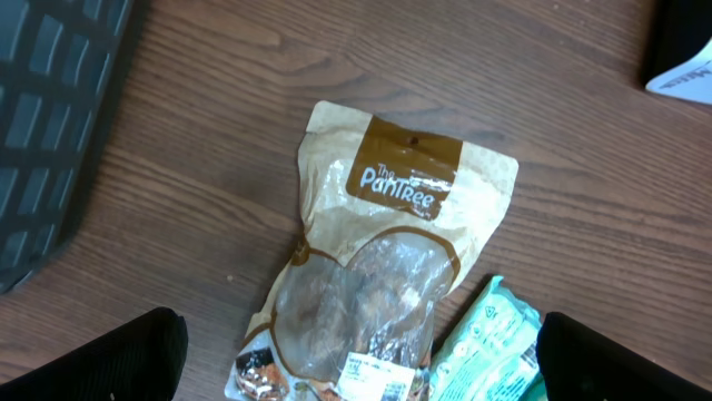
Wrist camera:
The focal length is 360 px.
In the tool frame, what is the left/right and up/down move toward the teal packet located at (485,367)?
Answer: You'd move 9.7 centimetres right and 15.8 centimetres down.
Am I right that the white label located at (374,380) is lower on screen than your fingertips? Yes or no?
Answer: Yes.
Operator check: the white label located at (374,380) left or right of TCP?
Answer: Right.
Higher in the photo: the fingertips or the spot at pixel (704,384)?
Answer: In the photo, the fingertips appear higher than the spot at pixel (704,384).
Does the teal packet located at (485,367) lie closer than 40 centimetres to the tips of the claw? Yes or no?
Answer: Yes
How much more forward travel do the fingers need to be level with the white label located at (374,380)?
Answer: I'd say 9.8 centimetres.
